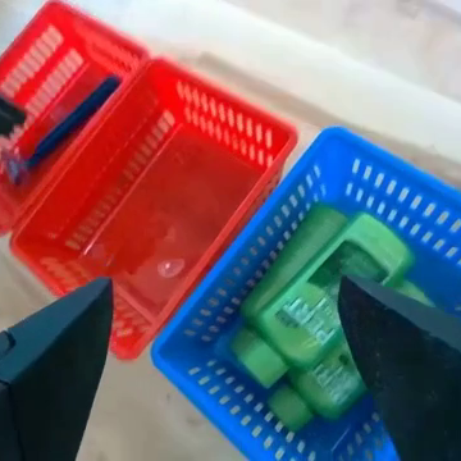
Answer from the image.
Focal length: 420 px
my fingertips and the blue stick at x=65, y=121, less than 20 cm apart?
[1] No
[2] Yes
[1]
